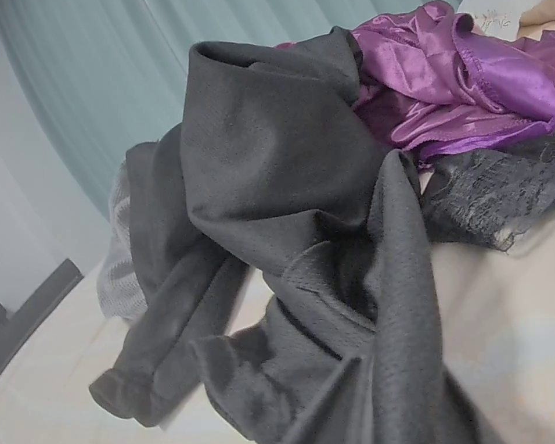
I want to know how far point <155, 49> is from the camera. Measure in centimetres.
155.8 centimetres

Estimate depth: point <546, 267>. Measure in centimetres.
6.3 centimetres

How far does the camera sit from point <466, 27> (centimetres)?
12.8 centimetres

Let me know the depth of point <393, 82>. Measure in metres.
0.164 metres

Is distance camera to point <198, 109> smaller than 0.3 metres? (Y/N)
Y

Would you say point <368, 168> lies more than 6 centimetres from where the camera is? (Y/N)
Y

